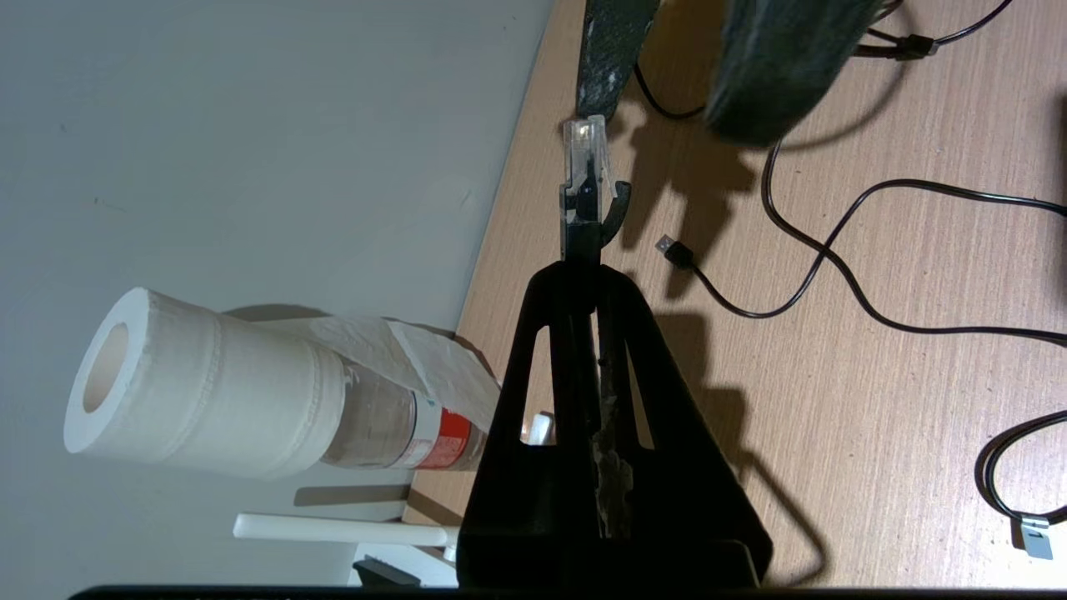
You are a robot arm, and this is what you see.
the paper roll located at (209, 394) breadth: 2.9 in
